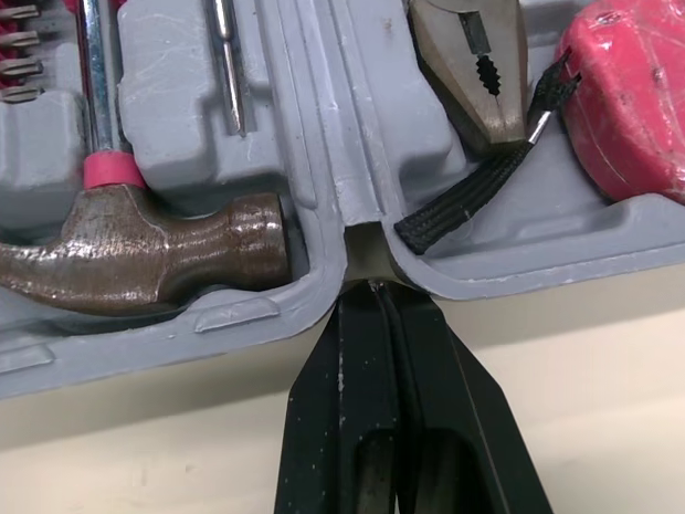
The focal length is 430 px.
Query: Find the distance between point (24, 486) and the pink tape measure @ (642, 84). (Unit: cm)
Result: Around 15.4 cm.
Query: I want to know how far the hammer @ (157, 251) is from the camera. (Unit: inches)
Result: It's 3.2 in away.
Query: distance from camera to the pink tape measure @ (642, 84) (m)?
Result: Its depth is about 0.089 m.
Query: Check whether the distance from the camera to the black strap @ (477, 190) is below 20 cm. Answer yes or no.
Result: Yes.
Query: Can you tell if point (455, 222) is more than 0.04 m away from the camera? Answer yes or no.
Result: Yes.
